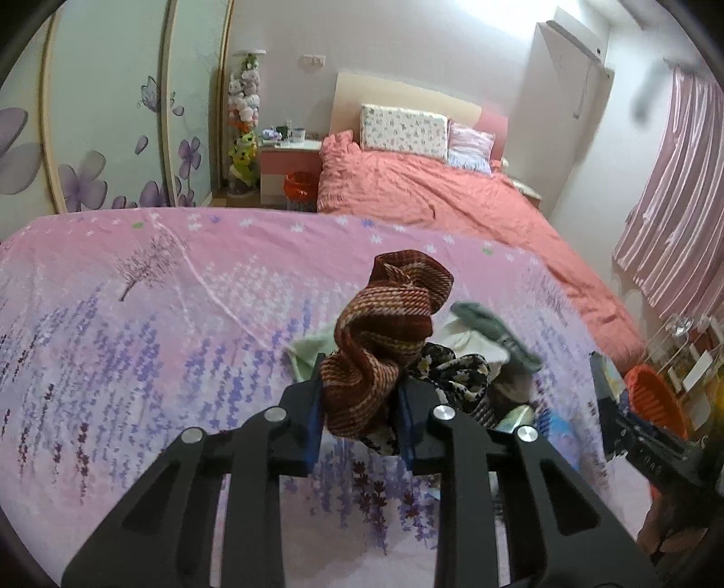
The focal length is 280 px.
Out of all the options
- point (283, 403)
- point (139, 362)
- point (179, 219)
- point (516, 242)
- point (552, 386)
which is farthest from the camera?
point (516, 242)

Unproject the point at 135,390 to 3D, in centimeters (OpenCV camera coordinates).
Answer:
(-18.3, 7.7, 16.1)

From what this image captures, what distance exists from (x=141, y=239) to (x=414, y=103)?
2067 mm

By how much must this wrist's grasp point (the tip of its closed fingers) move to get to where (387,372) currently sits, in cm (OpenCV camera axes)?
(1.0, -0.8, -3.6)

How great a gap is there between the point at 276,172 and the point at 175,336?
1808mm

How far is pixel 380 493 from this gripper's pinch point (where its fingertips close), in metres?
0.101

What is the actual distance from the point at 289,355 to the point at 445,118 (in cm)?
215.9

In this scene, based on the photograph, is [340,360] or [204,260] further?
[204,260]

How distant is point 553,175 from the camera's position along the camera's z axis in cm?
223.3

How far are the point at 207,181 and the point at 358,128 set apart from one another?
118.4 cm

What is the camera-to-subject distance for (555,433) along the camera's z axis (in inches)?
6.64

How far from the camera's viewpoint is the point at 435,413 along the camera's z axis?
0.073 meters

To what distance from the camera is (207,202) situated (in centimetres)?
175.7

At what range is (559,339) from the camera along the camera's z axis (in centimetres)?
29.7

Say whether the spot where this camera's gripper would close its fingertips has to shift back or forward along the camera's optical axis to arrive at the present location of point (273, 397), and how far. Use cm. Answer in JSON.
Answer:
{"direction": "forward", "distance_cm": 6.2}

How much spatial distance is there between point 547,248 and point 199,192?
217.0 centimetres

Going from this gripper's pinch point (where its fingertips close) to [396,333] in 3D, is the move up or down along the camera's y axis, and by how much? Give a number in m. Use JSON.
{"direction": "up", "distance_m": 0.021}

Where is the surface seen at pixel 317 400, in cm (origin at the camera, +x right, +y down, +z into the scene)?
(-1.4, 3.5, 8.6)

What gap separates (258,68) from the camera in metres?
1.398

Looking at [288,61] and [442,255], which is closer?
[442,255]

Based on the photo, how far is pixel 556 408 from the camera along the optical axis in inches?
8.58

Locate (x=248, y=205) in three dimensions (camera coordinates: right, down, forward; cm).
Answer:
(-82.2, -65.9, 184.8)

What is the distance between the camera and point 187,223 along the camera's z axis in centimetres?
33.9

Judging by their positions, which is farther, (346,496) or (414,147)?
(414,147)

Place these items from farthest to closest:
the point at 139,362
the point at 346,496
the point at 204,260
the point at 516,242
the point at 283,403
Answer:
the point at 516,242 > the point at 204,260 > the point at 139,362 > the point at 346,496 > the point at 283,403

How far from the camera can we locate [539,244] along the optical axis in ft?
3.802

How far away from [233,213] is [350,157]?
126.1cm
